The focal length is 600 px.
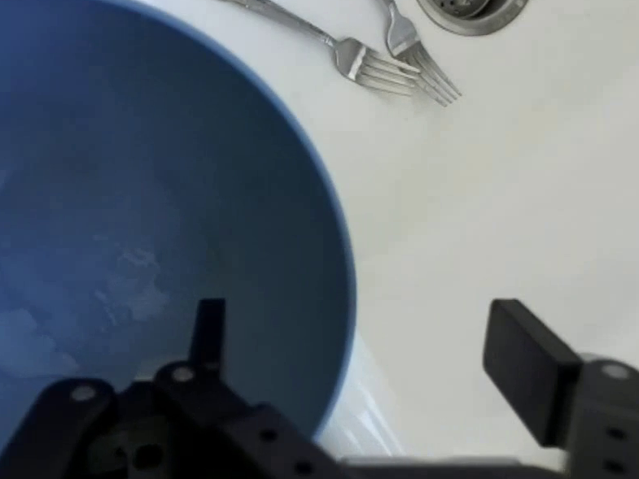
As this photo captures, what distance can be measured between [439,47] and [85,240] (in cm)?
34.3

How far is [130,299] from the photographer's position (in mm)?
223

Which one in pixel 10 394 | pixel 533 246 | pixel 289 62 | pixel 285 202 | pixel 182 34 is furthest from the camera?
pixel 533 246

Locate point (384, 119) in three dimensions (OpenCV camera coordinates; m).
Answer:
(0.047, -0.090, 0.458)

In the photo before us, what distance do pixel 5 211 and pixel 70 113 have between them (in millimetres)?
49

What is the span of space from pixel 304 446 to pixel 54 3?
12.5 centimetres

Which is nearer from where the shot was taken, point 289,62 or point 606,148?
point 289,62

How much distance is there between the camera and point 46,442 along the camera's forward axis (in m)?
0.092

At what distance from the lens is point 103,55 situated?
0.542 feet

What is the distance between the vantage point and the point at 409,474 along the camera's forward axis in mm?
96

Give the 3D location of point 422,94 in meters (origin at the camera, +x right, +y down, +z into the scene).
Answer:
(0.076, -0.109, 0.467)

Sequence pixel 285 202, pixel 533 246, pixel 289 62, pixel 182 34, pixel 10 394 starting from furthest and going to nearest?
pixel 533 246 > pixel 289 62 > pixel 10 394 > pixel 285 202 > pixel 182 34

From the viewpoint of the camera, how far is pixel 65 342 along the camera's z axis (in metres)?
0.220

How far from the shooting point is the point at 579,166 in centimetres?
50.7

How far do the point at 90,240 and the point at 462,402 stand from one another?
1.134ft

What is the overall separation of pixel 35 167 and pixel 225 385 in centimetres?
13.3

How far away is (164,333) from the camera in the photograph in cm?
22.3

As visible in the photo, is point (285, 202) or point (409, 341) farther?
point (409, 341)

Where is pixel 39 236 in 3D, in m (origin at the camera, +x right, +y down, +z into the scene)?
(-0.105, -0.001, 0.213)

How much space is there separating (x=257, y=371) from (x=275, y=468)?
11.7 centimetres

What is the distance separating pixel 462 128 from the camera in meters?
0.478

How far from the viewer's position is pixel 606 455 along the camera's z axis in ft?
0.304

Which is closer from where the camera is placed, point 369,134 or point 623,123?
point 369,134
